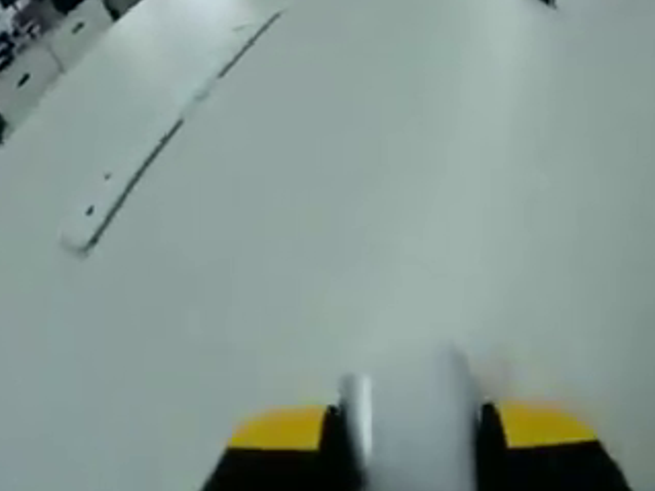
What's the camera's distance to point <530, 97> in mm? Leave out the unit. 194
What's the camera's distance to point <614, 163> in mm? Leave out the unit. 152
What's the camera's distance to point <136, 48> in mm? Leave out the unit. 550
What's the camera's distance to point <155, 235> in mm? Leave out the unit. 248
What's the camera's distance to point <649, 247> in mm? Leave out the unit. 127
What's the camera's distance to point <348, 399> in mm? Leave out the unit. 105
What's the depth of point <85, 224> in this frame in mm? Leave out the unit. 293
